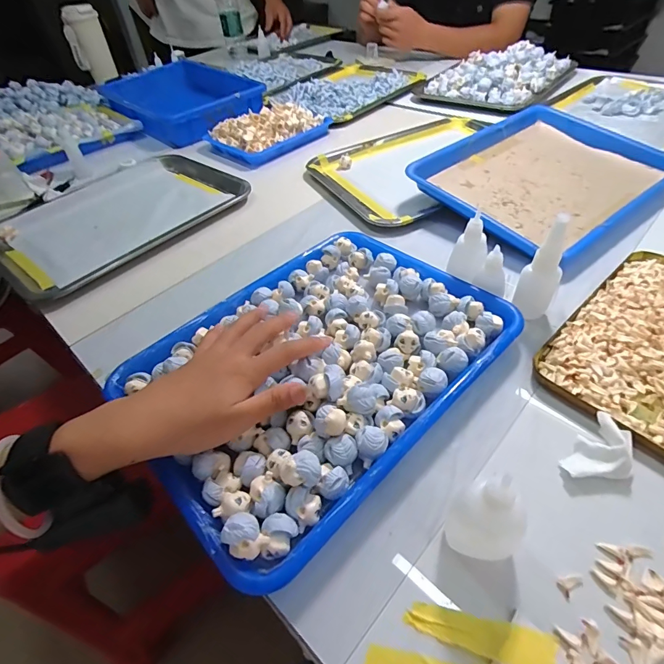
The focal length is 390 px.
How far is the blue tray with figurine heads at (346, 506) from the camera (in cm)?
36.5
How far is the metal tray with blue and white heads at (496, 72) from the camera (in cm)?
88.4
